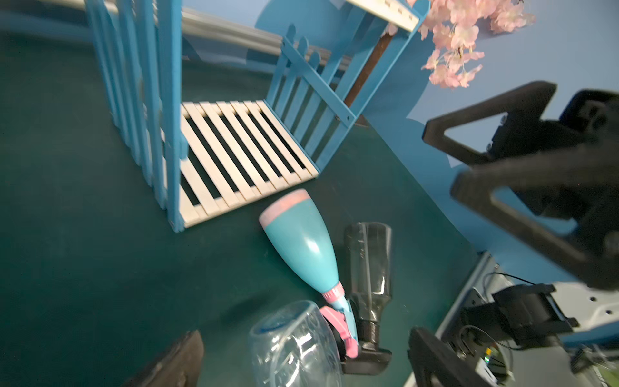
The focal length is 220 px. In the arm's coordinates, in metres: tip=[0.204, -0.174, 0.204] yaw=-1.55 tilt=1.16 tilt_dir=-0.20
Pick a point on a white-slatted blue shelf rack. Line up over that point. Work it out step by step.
White-slatted blue shelf rack: pixel (235, 151)
Where the gripper would land: (227, 358)
Offset right in the picture ≈ -0.046 m (measured parallel to the ground, though from here the point appears right of the landing spot)
Offset up in the picture ≈ 0.273 m
Picture right, in the arm's axes = (cos(yaw), sin(yaw)) = (cos(-1.55), sin(-1.55)) = (0.021, -1.000)
Picture up, in the arm's axes = (-sin(yaw), cos(yaw)) = (1.000, 0.021)
Move = offset right × picture right + offset up × picture up = -0.046 × (0.021, -1.000) + 0.273 × (1.000, 0.021) = (0.272, 0.052) m
Target = tip + move = (0.204, -0.174) + (0.272, 0.052) = (0.476, -0.122) m
Distance to move = √(0.272² + 0.052²) = 0.277 m
Already lined up (within 0.02 m)? 0.277 ≥ 0.02, so no
